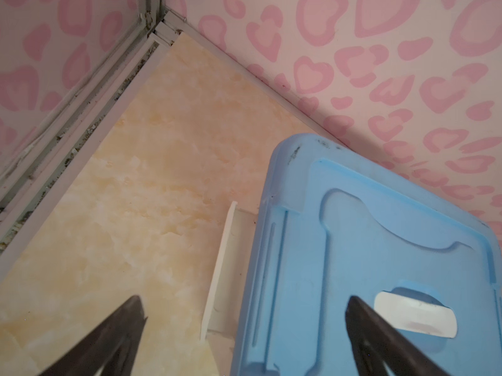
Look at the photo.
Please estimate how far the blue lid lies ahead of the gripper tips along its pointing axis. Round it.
About 3 in.

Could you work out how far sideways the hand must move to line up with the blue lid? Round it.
Right 4 in.

